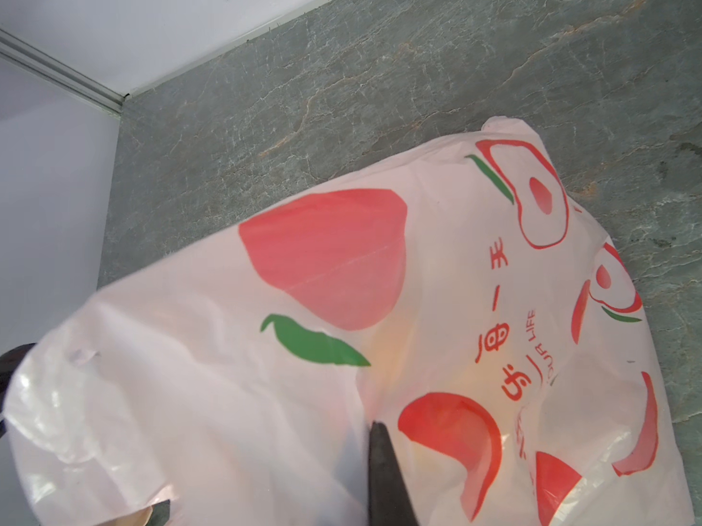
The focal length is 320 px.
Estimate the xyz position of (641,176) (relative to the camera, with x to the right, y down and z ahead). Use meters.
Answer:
(0.240, -0.067, 0.255)

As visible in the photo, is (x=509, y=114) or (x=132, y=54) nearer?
(x=509, y=114)

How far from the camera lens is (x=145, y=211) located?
1.974 ft

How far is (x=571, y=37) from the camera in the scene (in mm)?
294

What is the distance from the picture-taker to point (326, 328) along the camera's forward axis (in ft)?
0.313

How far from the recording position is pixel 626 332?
19.7 centimetres

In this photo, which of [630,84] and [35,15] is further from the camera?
[35,15]

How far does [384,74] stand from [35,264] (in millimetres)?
705

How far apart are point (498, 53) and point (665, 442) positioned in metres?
0.342

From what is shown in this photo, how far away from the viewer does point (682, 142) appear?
0.803ft

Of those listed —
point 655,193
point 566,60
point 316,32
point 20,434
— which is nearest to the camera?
point 20,434

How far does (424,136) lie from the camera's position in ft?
1.156

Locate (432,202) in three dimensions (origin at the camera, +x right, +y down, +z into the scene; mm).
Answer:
(33, -23, 129)

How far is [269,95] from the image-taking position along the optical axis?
1.584 ft

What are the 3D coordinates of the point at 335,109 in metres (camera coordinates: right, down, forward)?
(-0.019, -0.187, 0.418)

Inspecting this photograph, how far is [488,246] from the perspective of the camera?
0.142 m

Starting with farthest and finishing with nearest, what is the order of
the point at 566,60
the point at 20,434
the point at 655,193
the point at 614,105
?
the point at 566,60 > the point at 614,105 > the point at 655,193 > the point at 20,434

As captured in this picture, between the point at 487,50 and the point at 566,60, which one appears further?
the point at 487,50

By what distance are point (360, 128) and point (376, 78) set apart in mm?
60

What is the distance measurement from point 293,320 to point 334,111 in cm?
38.3

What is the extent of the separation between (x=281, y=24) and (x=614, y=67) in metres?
0.440

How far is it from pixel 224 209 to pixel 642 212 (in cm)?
49.5

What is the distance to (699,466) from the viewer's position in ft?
0.716
